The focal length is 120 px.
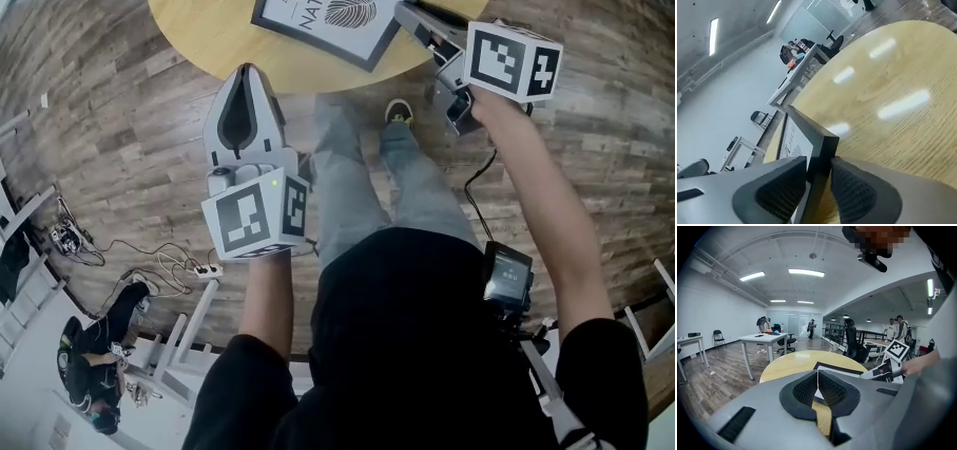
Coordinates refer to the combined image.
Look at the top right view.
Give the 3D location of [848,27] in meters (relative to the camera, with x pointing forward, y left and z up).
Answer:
(4.444, -1.389, 3.670)

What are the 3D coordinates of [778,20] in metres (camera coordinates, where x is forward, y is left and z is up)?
(4.917, 1.946, 4.540)

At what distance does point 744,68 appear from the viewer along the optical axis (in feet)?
14.191

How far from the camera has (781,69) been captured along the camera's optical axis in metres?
5.500

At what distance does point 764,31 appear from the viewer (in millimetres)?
4821

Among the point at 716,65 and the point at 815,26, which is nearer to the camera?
the point at 716,65

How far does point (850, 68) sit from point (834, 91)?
0.261 ft

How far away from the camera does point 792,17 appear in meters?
4.738

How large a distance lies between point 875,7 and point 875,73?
5190 mm

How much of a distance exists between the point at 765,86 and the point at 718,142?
2752mm

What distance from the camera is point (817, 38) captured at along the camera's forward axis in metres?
5.267

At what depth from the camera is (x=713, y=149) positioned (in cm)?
298.3

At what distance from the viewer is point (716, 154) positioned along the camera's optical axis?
3.018 metres

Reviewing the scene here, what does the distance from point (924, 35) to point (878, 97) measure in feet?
0.473

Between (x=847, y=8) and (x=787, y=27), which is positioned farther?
(x=787, y=27)

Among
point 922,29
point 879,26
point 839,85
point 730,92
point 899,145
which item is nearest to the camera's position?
point 899,145

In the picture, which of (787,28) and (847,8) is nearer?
(847,8)

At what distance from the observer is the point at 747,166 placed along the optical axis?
3489mm

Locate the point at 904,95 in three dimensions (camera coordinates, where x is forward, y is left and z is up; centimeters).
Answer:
(13.3, -11.2, 1.9)

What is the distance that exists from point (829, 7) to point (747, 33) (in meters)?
3.688

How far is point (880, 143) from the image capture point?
12.9 cm

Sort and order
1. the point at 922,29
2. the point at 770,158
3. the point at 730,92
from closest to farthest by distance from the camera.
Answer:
the point at 922,29, the point at 770,158, the point at 730,92

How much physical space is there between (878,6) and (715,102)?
6.534 m
